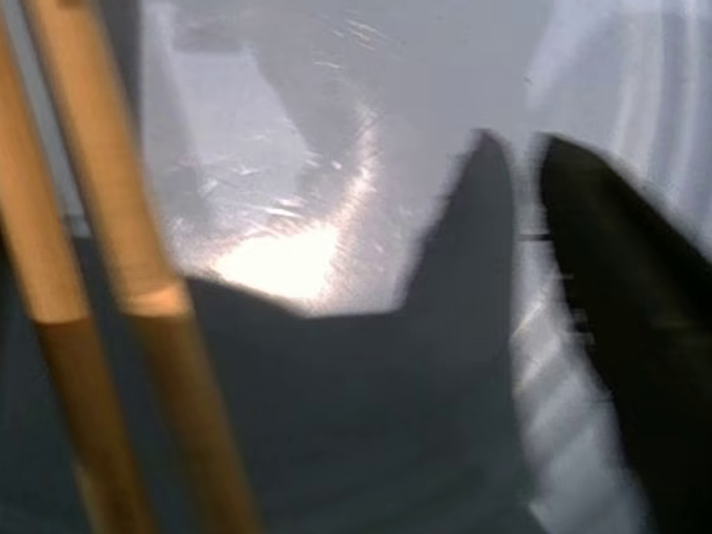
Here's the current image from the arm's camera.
[request] Estimate depth: pixel [75, 4]. Tell me briefly.
[reply] The depth at pixel [75, 4] is 10.2 centimeters.
[request] How far off is pixel [192, 96] from whoever took this picture? Tell me briefly.
[reply] From the lens, pixel [192, 96] is about 12.9 centimeters away.
[request] Please tell me the depth of pixel [228, 332] as seen from the camera. Tell me briefly.
[reply] Measured from the camera, pixel [228, 332] is 13.1 centimeters away.
[request] How far into the scene is pixel [579, 111], counting from the camera? Tell me briefly.
[reply] The camera is separated from pixel [579, 111] by 14.2 centimeters.
[request] Estimate the camera's range to pixel [495, 91]. Tell me briefly.
[reply] Pixel [495, 91] lies at roughly 14.0 centimeters from the camera.
[request] From where this photo was taken, how far away is pixel [282, 104]? Tell me briefly.
[reply] Pixel [282, 104] is at a depth of 13.2 centimeters.
[request] Give the depth of pixel [203, 57] relative to the camera. Tell me briefly.
[reply] Judging by eye, pixel [203, 57] is 12.9 centimeters from the camera.
[request] What's the spatial distance between pixel [75, 4] and pixel [203, 57]? Tell me briefly.
[reply] distance from pixel [75, 4] to pixel [203, 57] is roughly 3.0 centimeters
